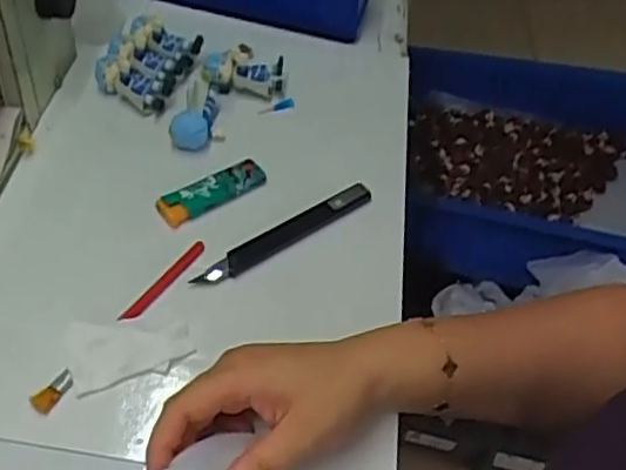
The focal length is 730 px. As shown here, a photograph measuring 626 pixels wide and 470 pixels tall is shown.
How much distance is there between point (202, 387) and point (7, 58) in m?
0.269

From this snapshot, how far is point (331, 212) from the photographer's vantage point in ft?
1.657

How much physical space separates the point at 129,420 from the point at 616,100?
3.442 feet

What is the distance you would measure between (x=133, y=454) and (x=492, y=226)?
2.181 ft

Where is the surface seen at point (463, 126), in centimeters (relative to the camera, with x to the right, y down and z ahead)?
(24.4, -17.6, 120.1)

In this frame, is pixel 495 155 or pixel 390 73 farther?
pixel 495 155

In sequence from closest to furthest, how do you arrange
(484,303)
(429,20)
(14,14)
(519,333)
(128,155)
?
(519,333) → (14,14) → (128,155) → (429,20) → (484,303)

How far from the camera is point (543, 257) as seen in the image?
0.921 m

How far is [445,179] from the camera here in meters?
1.127

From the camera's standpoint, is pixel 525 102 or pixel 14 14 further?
pixel 525 102

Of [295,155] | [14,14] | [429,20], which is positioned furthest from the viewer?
[429,20]

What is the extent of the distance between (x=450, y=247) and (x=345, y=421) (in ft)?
1.932

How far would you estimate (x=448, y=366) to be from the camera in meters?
0.391

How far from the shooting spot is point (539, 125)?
1.199 m

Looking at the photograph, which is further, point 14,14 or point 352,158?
point 352,158

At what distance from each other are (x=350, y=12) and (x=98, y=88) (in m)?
0.218

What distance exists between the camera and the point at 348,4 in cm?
59.3

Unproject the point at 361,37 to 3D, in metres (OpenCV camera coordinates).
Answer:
(0.042, -0.174, 0.647)

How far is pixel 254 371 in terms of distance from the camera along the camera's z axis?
0.354 metres

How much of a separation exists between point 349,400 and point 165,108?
0.298 m

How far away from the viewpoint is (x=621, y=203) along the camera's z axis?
1.097 metres

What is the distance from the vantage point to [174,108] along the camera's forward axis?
1.860 ft

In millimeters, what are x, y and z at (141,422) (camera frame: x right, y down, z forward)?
(-93, 102, 395)
